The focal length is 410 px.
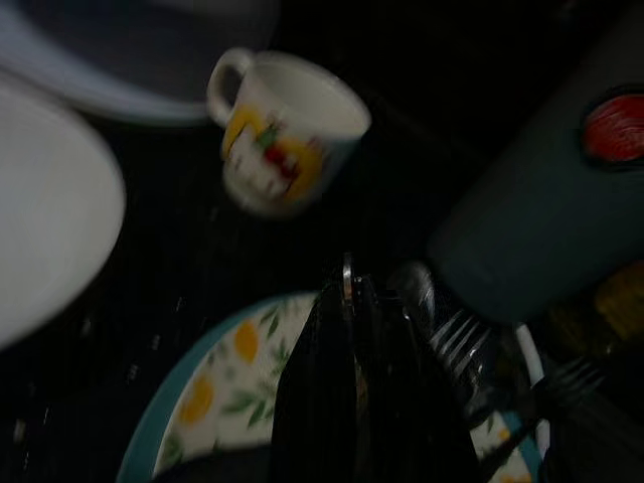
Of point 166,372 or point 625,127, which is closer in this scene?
point 166,372

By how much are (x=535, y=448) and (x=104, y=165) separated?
0.896 feet

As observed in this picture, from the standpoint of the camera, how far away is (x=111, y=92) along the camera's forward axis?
0.915 ft

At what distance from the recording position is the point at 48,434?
0.145 meters

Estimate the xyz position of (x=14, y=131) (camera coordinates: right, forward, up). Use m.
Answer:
(-0.153, 0.201, 0.051)

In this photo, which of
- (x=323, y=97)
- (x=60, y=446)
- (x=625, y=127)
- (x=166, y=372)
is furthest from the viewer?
(x=323, y=97)

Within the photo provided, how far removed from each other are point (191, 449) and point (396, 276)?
0.500 feet

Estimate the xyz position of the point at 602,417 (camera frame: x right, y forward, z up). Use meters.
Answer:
(0.228, 0.339, -0.151)

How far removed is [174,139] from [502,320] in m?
0.284

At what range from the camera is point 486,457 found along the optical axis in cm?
21.1

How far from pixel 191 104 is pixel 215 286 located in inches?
6.07

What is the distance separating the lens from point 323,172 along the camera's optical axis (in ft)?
0.872

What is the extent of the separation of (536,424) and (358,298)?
21.4cm

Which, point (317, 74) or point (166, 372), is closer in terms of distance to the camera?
point (166, 372)

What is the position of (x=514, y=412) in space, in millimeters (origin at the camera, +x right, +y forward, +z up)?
(110, 240, -104)

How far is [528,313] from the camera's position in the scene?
316mm

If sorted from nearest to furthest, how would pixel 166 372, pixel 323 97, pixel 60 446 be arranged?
pixel 60 446
pixel 166 372
pixel 323 97

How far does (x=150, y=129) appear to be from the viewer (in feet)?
0.956

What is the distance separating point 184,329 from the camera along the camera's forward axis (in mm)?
198

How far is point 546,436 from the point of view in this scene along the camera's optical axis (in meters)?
0.243

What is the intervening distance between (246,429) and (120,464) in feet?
0.151

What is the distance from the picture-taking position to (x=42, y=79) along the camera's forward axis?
260 mm

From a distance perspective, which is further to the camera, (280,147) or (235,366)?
(280,147)
